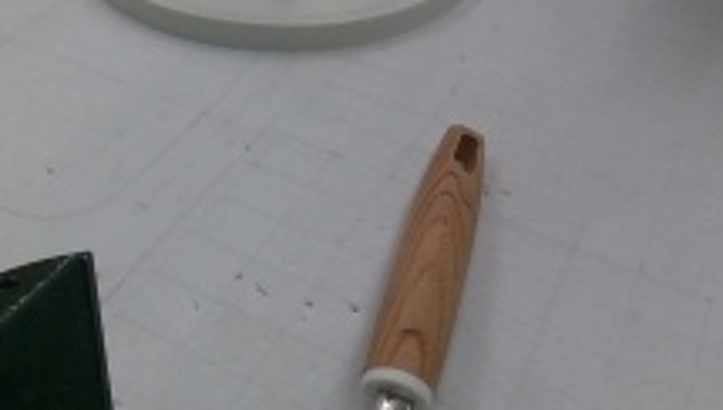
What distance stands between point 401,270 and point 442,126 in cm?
9.6

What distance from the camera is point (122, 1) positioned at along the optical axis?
33.6cm

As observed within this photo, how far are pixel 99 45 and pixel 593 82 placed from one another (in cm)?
21.7

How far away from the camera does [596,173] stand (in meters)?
0.285

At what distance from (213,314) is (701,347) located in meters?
0.156

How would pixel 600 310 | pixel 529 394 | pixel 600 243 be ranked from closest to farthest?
pixel 529 394 → pixel 600 310 → pixel 600 243

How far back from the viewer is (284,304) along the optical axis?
9.13 inches

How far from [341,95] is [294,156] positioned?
1.67 inches

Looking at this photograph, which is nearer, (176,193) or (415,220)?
(415,220)

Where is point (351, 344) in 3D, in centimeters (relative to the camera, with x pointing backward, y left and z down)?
(-22.3, 0.3, 4.3)

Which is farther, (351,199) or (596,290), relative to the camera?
(351,199)

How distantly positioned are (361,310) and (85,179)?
0.112 meters

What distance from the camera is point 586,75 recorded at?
0.330 m

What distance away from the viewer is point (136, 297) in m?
0.230

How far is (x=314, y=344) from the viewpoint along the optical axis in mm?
222

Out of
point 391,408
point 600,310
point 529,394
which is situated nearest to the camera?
point 391,408

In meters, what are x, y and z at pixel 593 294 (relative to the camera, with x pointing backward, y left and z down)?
(-0.242, -0.078, 0.030)

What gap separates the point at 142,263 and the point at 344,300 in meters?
0.067

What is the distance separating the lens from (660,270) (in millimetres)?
252

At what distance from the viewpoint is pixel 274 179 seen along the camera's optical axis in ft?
0.887

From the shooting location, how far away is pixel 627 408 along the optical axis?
0.697ft

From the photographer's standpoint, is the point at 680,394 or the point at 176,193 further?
the point at 176,193

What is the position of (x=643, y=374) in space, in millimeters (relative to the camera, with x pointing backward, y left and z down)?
(-221, -88, 53)
